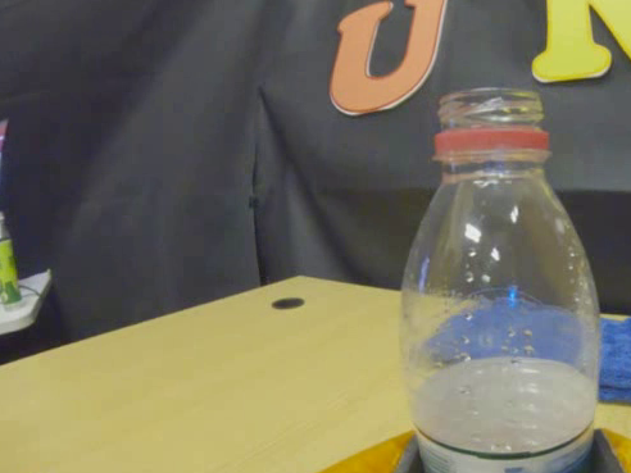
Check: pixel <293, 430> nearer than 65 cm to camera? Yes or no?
Yes.

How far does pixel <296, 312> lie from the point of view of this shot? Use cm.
66 cm.

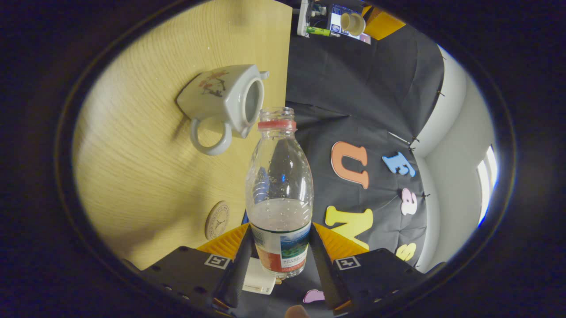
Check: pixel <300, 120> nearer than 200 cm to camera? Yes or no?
Yes.

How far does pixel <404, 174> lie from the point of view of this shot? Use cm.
92 cm.

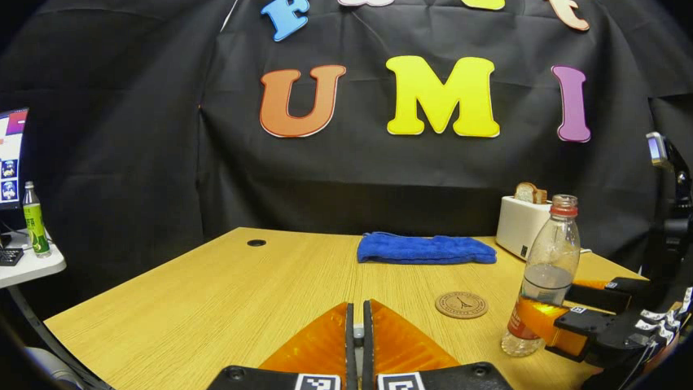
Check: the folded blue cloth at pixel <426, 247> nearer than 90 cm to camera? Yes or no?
Yes.

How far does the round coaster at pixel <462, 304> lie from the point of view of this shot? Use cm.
36 cm.

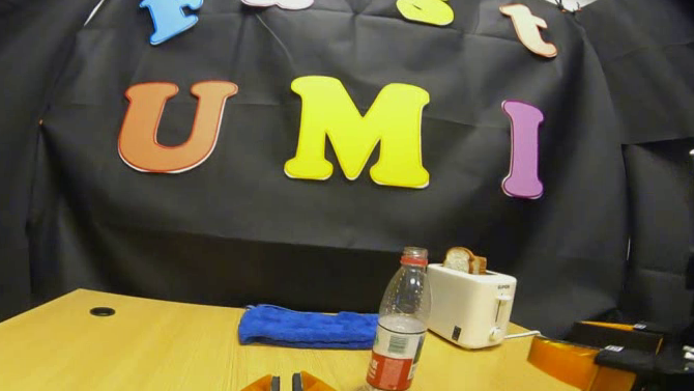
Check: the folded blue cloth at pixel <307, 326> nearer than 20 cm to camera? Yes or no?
No.

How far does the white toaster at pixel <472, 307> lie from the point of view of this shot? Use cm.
54 cm.

